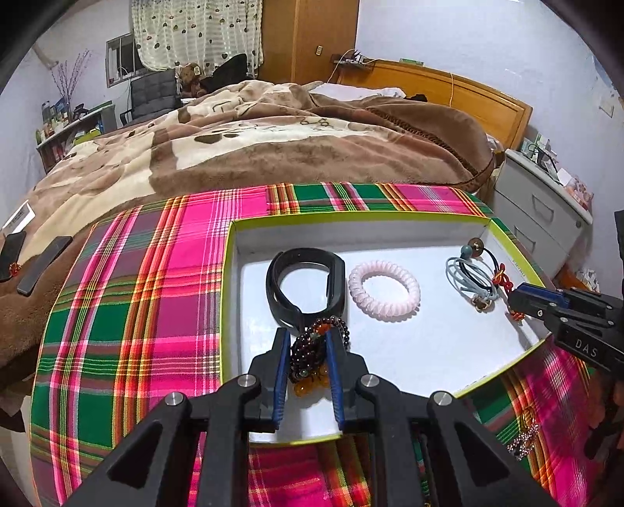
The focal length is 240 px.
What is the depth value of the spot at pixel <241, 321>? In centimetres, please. Roughly 15.3 centimetres.
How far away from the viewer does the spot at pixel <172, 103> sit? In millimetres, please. It's roughly 1426 millimetres from the lens.
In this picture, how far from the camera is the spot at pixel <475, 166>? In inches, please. That's 23.1 inches.
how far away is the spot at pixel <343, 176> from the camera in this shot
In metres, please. 0.444 metres, roughly.
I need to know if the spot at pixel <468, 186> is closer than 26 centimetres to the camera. no
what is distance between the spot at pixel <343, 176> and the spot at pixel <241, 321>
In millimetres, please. Somewhere around 383 millimetres.
